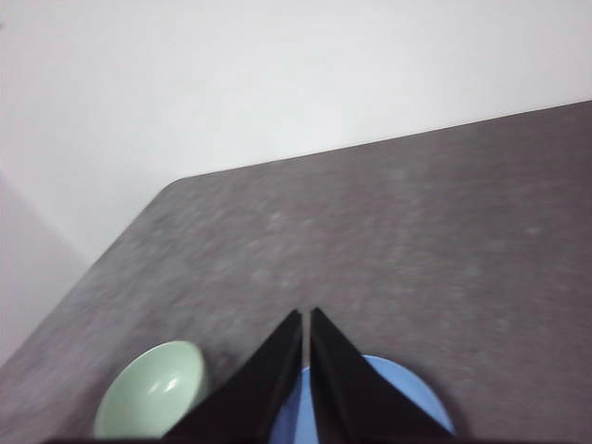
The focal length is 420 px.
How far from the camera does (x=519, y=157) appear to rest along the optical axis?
1.970 feet

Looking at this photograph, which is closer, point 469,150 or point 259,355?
point 259,355

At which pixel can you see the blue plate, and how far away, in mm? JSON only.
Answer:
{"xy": [412, 387], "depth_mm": 392}

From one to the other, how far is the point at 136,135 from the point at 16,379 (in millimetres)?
553

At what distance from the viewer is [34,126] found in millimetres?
1090

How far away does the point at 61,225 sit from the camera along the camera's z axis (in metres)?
1.222

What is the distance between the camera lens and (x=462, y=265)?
19.51 inches

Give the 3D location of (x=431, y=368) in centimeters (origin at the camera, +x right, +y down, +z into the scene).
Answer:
(13.3, 14.4, 41.7)

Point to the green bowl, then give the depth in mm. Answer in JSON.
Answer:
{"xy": [150, 391], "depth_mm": 545}

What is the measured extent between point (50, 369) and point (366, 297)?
0.526 metres

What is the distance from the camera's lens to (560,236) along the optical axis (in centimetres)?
47.0

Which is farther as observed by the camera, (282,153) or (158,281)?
(282,153)

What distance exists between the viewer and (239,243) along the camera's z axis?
0.735 m

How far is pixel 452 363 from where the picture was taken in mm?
412

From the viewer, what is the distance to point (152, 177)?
1089 mm

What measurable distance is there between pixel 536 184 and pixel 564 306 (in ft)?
0.642

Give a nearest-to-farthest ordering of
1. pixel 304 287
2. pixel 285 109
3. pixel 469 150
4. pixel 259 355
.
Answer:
pixel 259 355 < pixel 304 287 < pixel 469 150 < pixel 285 109

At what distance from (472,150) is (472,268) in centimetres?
24.7

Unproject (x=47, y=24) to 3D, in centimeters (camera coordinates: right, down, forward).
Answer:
(-48.9, -38.9, 84.5)
